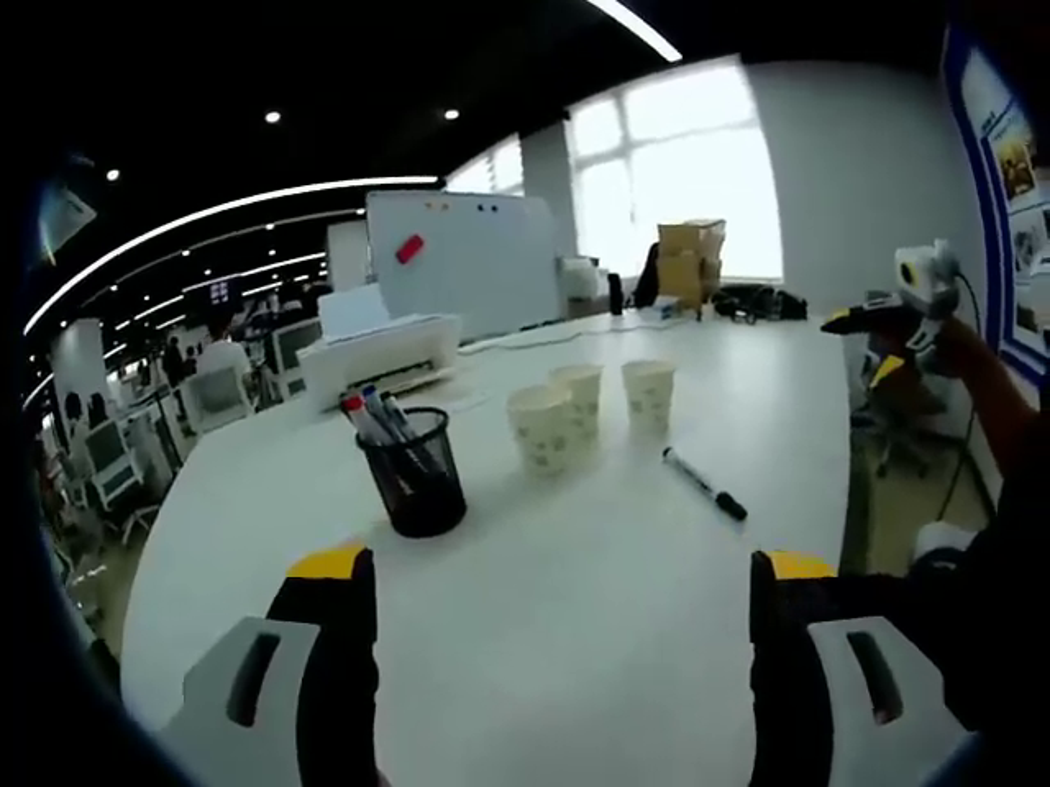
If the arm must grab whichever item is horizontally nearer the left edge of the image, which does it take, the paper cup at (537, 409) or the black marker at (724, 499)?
the paper cup
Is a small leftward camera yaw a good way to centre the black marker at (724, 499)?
no
